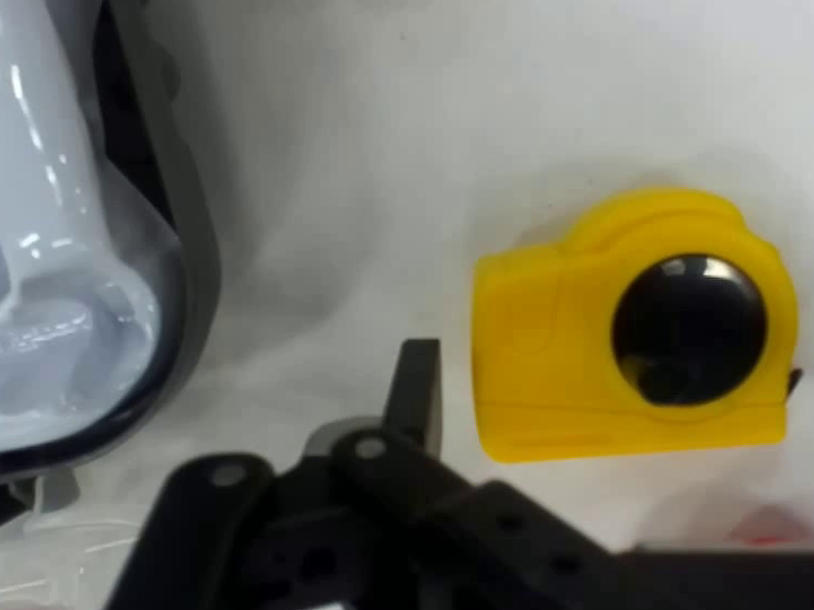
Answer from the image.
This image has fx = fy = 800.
**Determine whether the yellow toy tape measure at (631, 315) is wider than 0.05 m.
[a] No [b] Yes**
b

**What distance is the yellow toy tape measure at (631, 315) from the camera at?
[a] 0.047 m [b] 0.101 m [c] 0.069 m [d] 0.149 m**
d

